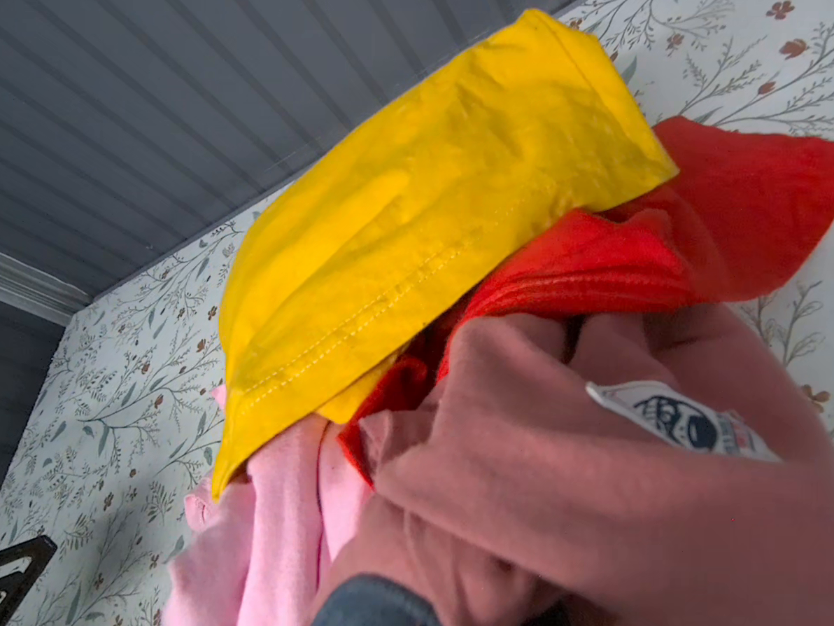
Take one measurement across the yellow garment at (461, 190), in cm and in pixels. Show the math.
Physical size ≈ 24.0 cm
Edge pixels: (226, 365), (617, 75)
Size in pixels = √((617 - 226)² + (365 - 75)²) = 487 px
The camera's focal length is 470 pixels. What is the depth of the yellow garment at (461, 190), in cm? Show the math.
Distance = focal length · physical size / size in pixels = 470 · 24.0 / 487 = 23.2 cm
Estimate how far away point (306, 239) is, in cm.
25.5
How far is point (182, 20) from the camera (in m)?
0.478
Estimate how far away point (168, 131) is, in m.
0.575
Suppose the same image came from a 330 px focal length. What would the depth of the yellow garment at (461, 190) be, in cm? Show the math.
Distance = focal length · physical size / size in pixels = 330 · 24.0 / 487 = 16.3 cm
